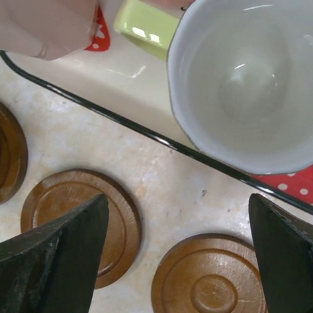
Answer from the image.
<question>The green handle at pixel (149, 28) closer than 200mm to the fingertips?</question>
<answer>Yes</answer>
